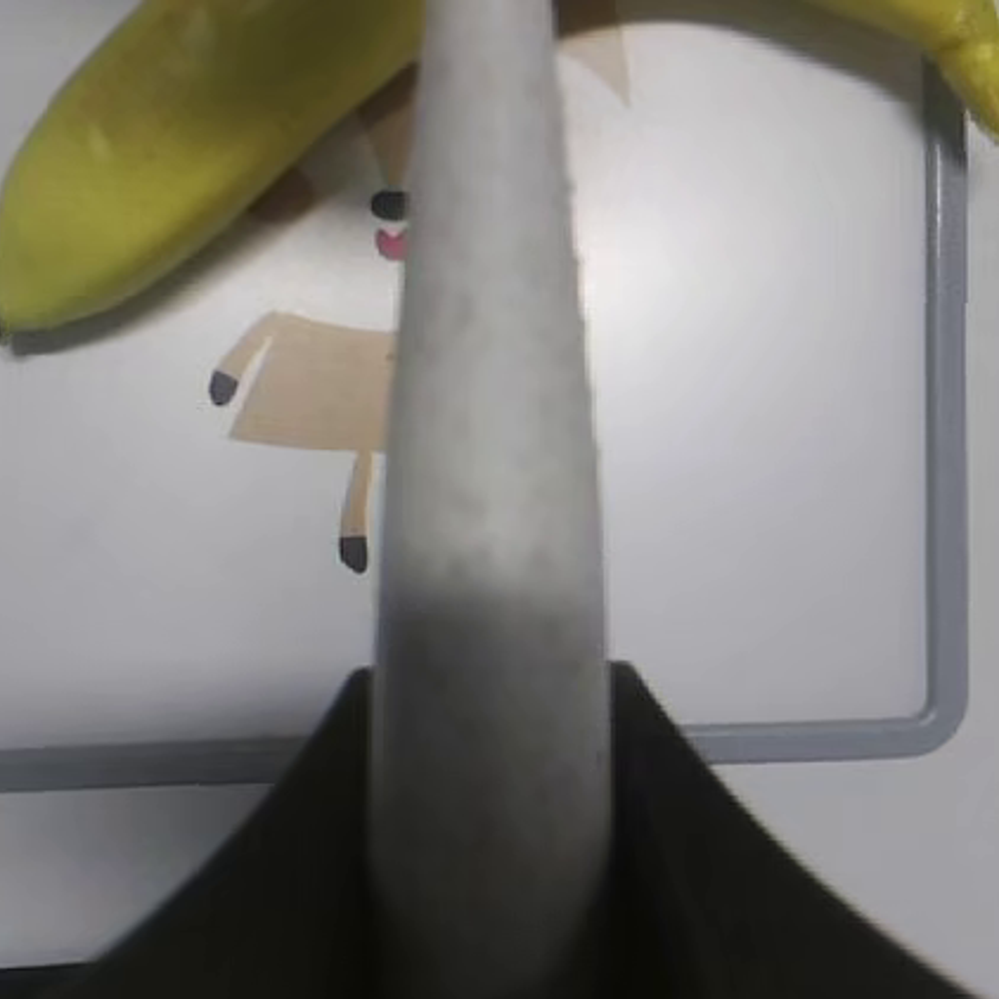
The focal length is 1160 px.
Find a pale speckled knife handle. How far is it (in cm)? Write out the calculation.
Location: (488, 780)
Edges: (382, 565), (600, 565)
Apparent size = 600 - 382 = 218 px
Real size ≈ 1.6 cm
Distance from the camera = focal length × real size / apparent size = 1160 × 1.6 / 218 = 8.5 cm
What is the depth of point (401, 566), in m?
0.08
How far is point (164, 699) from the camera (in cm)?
21.5
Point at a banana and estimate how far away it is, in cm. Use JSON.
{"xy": [204, 95], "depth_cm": 18.1}
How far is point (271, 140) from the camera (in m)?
0.19
